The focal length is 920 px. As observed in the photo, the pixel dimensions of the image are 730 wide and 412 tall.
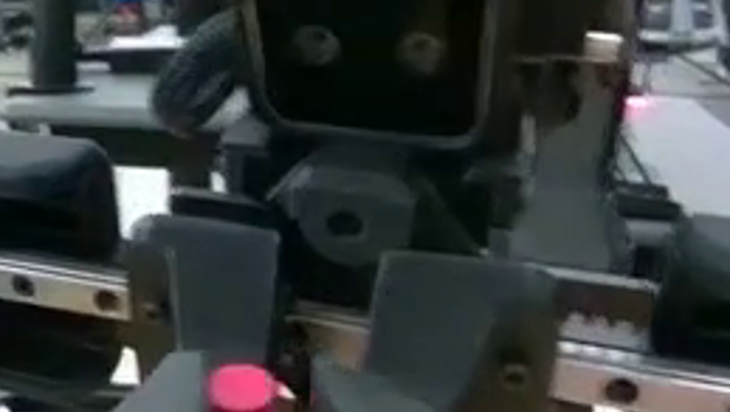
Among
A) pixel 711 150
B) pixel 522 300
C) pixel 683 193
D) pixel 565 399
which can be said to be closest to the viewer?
pixel 522 300

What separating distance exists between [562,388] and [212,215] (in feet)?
0.24

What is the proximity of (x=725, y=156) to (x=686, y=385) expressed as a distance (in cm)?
96.2

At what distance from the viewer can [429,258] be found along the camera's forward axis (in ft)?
0.51

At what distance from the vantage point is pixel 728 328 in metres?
0.17

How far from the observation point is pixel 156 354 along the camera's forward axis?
0.17m

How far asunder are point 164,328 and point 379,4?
0.07m

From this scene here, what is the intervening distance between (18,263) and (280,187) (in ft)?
0.19

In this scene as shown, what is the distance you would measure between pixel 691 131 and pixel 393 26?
3.554 ft

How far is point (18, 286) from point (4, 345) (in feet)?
0.07

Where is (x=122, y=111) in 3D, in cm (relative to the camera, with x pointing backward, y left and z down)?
(-85.8, 23.3, -9.1)

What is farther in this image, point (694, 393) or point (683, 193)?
point (683, 193)

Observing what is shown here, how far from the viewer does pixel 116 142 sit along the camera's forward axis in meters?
0.85

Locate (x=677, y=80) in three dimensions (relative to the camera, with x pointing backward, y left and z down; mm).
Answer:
(-5252, -1607, -656)

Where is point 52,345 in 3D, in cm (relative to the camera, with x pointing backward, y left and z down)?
(-20.0, 7.1, 3.2)

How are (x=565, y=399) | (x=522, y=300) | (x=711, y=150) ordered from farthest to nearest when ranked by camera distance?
(x=711, y=150)
(x=565, y=399)
(x=522, y=300)

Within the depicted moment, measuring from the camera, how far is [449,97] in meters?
0.17

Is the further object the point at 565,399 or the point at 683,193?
the point at 683,193

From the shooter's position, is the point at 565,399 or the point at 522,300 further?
the point at 565,399

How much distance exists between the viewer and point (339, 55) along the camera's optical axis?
0.17 metres

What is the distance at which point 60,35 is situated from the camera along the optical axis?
35.09 inches

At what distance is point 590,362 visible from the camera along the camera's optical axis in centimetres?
16.9

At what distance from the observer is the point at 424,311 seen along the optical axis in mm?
154
